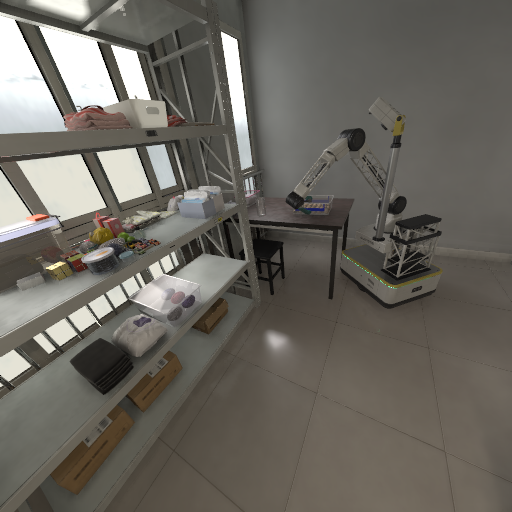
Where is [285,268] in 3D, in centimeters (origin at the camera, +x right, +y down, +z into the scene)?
(35.3, 15.0, 247.1)

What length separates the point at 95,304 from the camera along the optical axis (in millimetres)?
1357

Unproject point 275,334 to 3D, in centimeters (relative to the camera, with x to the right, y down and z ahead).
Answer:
(15.8, 63.6, 167.3)

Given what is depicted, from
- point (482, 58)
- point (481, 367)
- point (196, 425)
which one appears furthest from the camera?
point (482, 58)

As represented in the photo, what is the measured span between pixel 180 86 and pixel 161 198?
869mm

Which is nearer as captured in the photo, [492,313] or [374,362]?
[374,362]

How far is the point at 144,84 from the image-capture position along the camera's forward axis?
1415mm

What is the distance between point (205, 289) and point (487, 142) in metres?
2.628

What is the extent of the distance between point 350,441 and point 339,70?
2890 millimetres

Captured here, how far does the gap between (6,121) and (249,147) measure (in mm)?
2126

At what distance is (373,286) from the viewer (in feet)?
5.825

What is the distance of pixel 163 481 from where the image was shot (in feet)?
3.314

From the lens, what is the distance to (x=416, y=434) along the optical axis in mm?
1043

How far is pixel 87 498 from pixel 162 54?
2.564m

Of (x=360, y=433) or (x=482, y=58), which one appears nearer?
(x=360, y=433)

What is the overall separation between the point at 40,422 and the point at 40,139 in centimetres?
105.2

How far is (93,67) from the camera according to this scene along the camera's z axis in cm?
117.3

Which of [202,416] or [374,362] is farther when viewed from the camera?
[374,362]

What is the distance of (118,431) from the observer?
107.4 cm

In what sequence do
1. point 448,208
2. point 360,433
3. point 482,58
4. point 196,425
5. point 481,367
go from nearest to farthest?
point 360,433, point 196,425, point 481,367, point 482,58, point 448,208

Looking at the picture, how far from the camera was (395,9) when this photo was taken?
5.401 feet

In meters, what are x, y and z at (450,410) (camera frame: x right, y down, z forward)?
(1.045, 0.830, 1.110)

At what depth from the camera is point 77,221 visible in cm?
119.5
